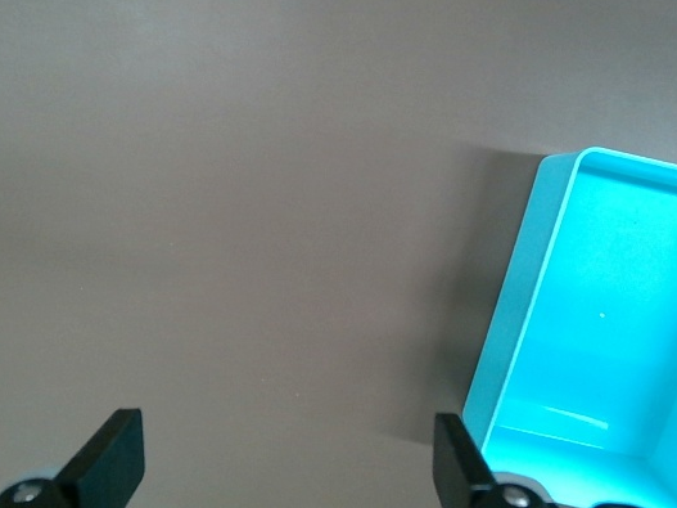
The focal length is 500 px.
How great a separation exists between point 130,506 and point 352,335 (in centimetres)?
35.2

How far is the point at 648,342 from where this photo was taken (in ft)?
1.778

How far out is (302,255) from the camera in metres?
0.528

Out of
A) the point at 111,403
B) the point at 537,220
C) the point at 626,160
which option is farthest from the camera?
the point at 111,403

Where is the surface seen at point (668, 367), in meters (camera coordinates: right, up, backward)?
(0.359, -0.123, -0.548)

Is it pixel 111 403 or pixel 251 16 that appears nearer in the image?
pixel 251 16

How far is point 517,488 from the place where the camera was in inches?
4.29

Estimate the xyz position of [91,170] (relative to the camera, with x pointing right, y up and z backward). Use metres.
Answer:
(-0.259, 0.088, -0.512)

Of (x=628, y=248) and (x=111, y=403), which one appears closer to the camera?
(x=628, y=248)

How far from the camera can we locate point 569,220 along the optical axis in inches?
20.26

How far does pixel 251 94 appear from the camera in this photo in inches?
19.36

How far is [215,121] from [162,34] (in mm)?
98

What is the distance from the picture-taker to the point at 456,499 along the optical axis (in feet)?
0.404

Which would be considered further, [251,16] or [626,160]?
[251,16]

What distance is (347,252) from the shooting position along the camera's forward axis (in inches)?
20.72

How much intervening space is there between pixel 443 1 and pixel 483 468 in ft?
1.513

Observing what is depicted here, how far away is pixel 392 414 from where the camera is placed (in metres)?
0.568

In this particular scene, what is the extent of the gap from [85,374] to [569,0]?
0.644 m

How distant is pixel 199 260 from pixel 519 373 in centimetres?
37.0

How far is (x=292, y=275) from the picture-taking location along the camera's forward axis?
1.750 feet

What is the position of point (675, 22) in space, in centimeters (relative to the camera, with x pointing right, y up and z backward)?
(31.9, 22.0, -47.1)

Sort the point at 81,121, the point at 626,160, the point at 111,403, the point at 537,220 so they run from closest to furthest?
the point at 626,160 → the point at 537,220 → the point at 81,121 → the point at 111,403

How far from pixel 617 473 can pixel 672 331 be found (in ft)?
0.534
